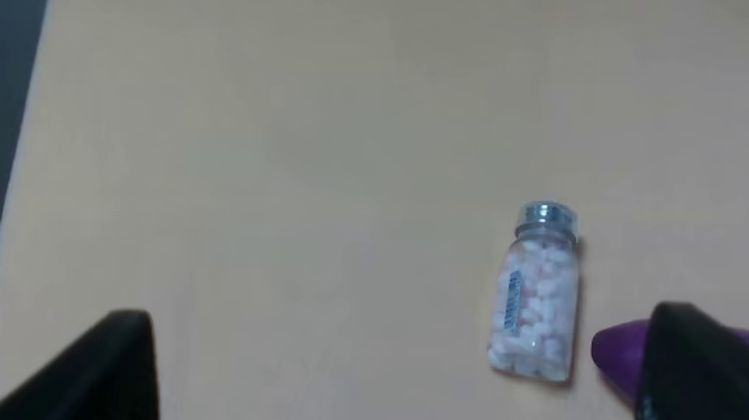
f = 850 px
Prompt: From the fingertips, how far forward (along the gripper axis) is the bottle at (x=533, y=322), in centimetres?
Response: About 23.1 centimetres.

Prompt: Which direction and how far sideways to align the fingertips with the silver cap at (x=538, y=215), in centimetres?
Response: Right 8.1 centimetres.

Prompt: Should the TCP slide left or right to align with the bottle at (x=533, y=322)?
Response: Right.

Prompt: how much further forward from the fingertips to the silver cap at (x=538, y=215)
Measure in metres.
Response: About 0.272 metres.

